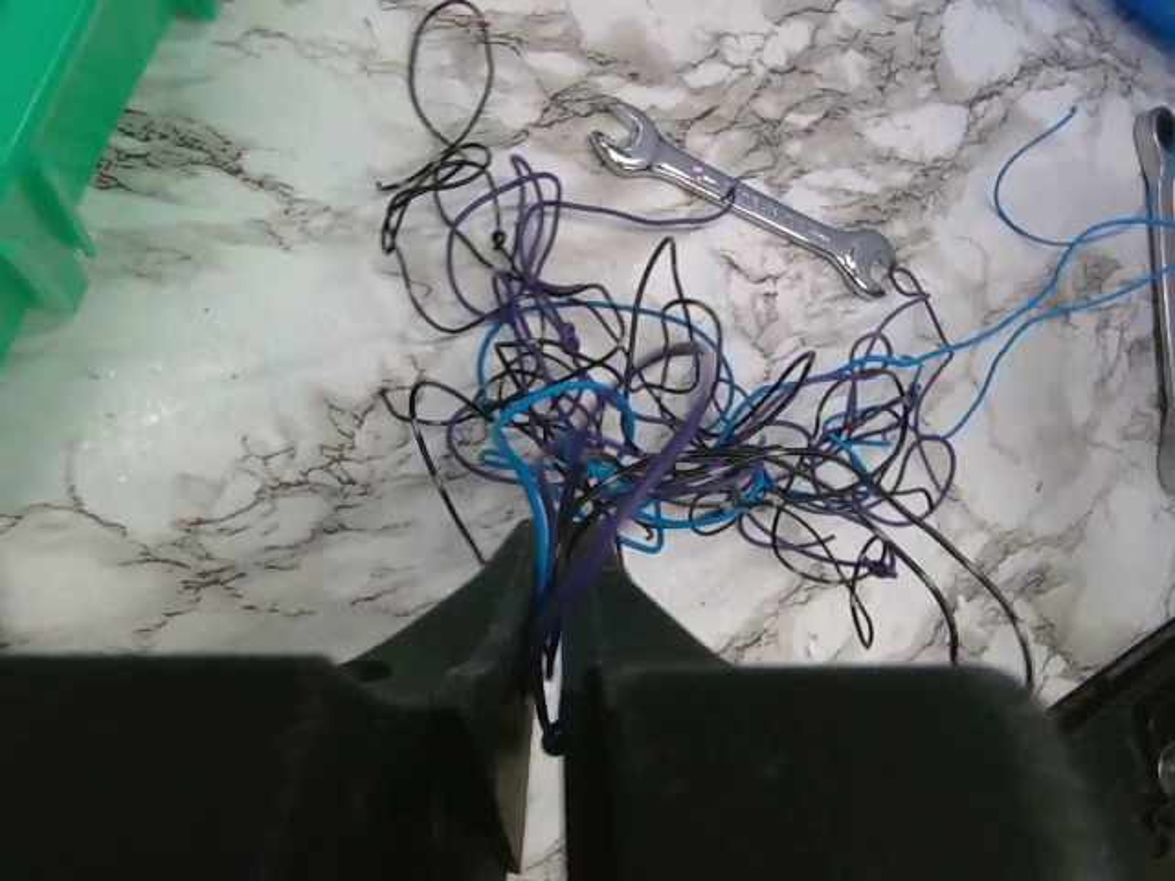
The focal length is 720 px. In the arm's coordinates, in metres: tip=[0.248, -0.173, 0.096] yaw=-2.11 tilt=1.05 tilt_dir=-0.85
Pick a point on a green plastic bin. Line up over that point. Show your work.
Green plastic bin: at (76, 55)
Where the gripper would land: (446, 534)
Gap right in the picture ≈ -0.089 m
Gap up in the picture ≈ 0.082 m
Picture right, in the arm's axes = (cos(yaw), sin(yaw)) = (cos(-2.11), sin(-2.11)) = (-0.513, -0.858)
Picture up, in the arm's axes = (-sin(yaw), cos(yaw)) = (0.858, -0.513)
Move = gap right × picture right + gap up × picture up = -0.089 × (-0.513, -0.858) + 0.082 × (0.858, -0.513) = (0.116, 0.034) m
New position = tip + move = (0.248, -0.173) + (0.116, 0.034) = (0.364, -0.139) m
Length of the move = √(0.116² + 0.034²) = 0.121 m
Lined up already (within 0.02 m)? 0.121 ≥ 0.02, so no
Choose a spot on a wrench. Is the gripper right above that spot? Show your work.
Wrench: at (854, 252)
Where the gripper would land: (446, 534)
Gap right in the picture ≈ 0.172 m
Gap up in the picture ≈ 0.117 m
Picture right, in the arm's axes = (cos(yaw), sin(yaw)) = (cos(-2.11), sin(-2.11)) = (-0.513, -0.858)
Picture up, in the arm's axes = (-sin(yaw), cos(yaw)) = (0.858, -0.513)
Move = gap right × picture right + gap up × picture up = 0.172 × (-0.513, -0.858) + 0.117 × (0.858, -0.513) = (0.012, -0.208) m
New position = tip + move = (0.248, -0.173) + (0.012, -0.208) = (0.260, -0.381) m
Length of the move = √(0.012² + (-0.208)²) = 0.208 m
Lined up (within 0.02 m)? 0.208 ≥ 0.02, so no
